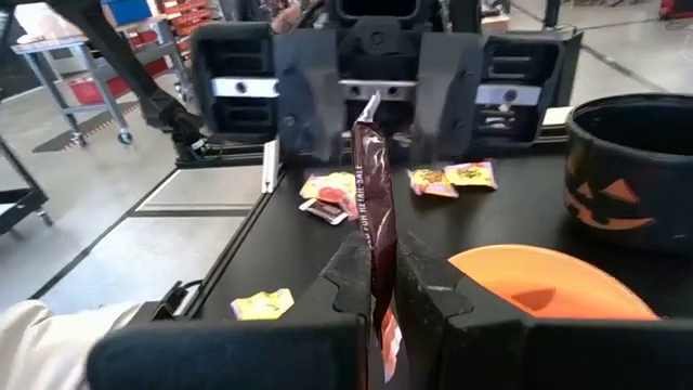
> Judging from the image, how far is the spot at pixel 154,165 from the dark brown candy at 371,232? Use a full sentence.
Between the spot at pixel 154,165 and the dark brown candy at 371,232, the distance is 3.23 m.
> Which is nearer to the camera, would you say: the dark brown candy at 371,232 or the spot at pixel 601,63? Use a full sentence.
Between the dark brown candy at 371,232 and the spot at pixel 601,63, the one that comes first in depth is the dark brown candy at 371,232.
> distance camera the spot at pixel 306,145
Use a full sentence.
The camera is separated from the spot at pixel 306,145 by 0.17 m.
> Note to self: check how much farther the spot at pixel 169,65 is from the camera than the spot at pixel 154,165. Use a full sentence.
Depth-wise, the spot at pixel 169,65 exceeds the spot at pixel 154,165 by 0.97 m.
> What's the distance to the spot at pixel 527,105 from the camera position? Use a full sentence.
The spot at pixel 527,105 sits 0.18 m from the camera.
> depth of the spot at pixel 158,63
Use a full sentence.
Looking through the camera, the spot at pixel 158,63 is about 3.79 m away.
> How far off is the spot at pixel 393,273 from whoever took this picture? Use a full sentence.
The depth at the spot at pixel 393,273 is 0.10 m.
